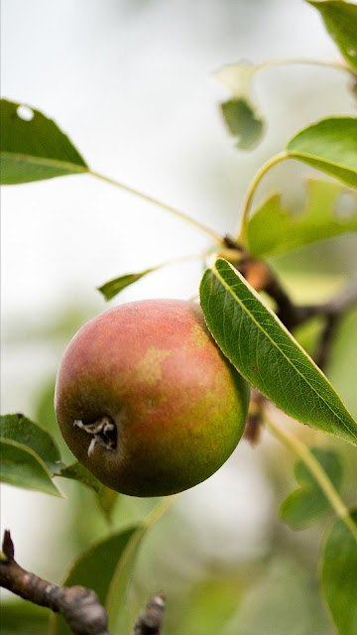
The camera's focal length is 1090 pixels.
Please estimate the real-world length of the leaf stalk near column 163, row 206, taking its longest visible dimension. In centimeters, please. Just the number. 5.2
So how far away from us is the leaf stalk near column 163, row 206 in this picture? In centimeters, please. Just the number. 37.6
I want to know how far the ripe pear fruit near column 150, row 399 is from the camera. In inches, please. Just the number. 11.4
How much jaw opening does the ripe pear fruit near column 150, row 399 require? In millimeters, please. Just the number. 52
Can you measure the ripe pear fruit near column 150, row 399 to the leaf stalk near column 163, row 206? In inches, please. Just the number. 4.2
